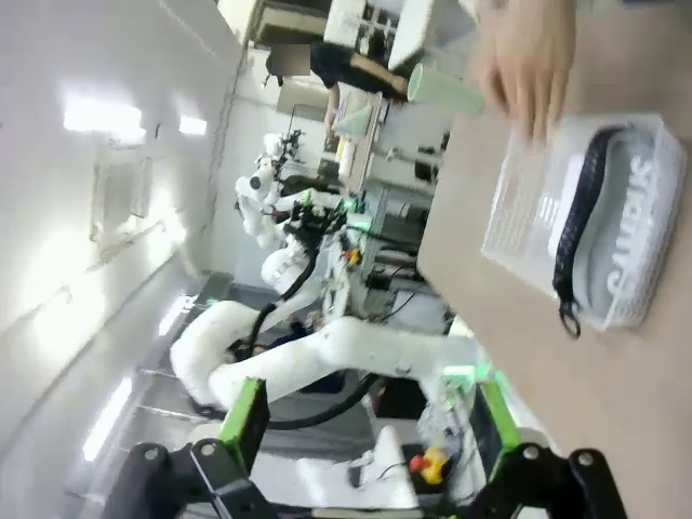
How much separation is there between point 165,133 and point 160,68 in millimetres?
651

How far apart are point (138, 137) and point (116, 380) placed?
201.9cm

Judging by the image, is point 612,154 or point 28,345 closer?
point 612,154

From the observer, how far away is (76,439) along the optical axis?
2.130m

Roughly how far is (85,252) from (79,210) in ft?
1.014

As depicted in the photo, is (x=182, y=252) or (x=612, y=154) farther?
(x=182, y=252)

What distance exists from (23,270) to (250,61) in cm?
406.7

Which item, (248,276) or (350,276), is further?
(248,276)

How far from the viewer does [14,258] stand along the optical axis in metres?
1.465

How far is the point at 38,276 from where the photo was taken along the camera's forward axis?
5.531ft

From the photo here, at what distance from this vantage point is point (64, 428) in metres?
1.986

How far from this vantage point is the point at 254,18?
4338 mm

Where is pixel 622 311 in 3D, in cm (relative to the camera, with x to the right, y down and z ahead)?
(26.6, 4.3, 31.0)

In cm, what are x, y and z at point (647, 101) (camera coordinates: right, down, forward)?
(35.7, -19.8, 33.5)

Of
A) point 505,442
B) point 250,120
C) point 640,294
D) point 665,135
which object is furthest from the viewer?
point 250,120

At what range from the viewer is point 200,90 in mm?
3669

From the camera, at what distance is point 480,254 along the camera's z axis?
2.358ft

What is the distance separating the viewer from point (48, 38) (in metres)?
1.271

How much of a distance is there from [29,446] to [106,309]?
1.261 meters

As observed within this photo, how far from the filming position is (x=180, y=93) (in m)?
3.174

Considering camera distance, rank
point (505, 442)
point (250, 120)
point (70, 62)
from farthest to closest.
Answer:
point (250, 120), point (70, 62), point (505, 442)

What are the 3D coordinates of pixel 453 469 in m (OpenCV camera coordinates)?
(0.272, 0.515, 0.880)

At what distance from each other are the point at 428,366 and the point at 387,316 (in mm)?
1613
